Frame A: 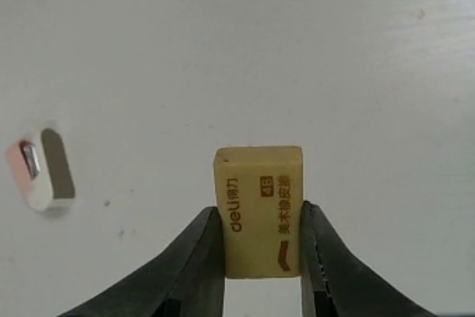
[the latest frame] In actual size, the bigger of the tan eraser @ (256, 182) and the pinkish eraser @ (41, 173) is the pinkish eraser.
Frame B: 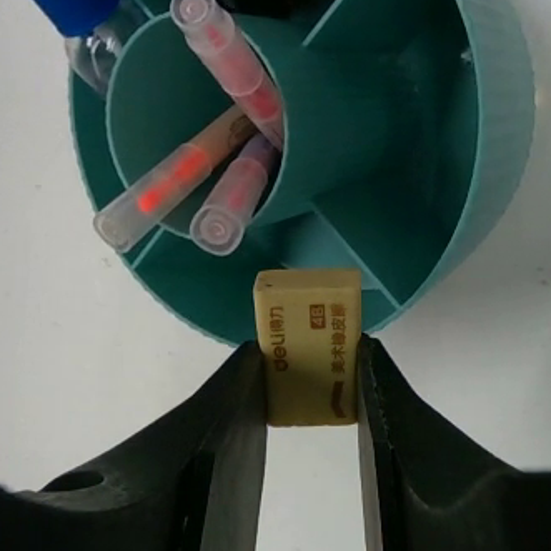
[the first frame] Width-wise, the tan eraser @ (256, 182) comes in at 20 mm.
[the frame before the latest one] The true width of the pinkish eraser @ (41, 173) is 43 mm.
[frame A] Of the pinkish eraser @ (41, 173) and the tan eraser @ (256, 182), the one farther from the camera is the pinkish eraser.
